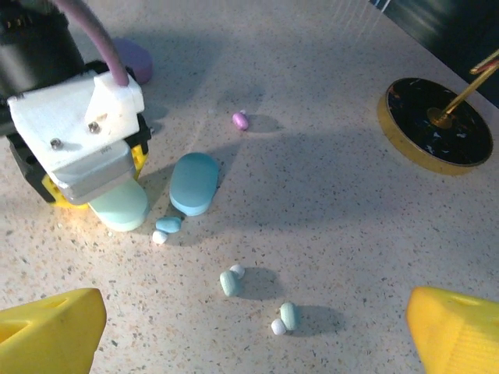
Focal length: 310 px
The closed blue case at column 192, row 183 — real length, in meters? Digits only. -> 0.060
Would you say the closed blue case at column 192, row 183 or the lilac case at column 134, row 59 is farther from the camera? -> lilac case
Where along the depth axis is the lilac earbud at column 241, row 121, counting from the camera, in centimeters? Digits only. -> 33.8
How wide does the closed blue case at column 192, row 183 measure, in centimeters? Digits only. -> 4.1
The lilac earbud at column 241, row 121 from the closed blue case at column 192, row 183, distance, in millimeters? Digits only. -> 106
